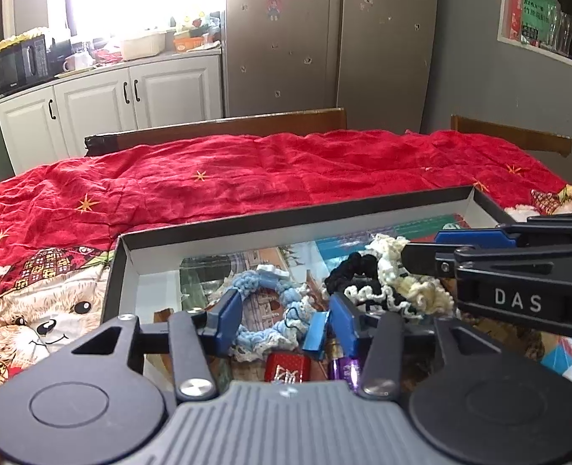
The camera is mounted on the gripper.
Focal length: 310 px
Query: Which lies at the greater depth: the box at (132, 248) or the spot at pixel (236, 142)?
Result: the spot at pixel (236, 142)
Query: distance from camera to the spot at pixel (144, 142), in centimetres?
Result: roughly 49.2 centimetres
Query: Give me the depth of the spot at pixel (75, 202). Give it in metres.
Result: roughly 0.292 metres
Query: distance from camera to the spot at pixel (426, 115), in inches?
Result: roughly 54.3 inches
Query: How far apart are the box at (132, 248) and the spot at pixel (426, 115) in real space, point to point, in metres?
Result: roughly 1.542 metres
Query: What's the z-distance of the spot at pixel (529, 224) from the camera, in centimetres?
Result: roughly 14.5 centimetres
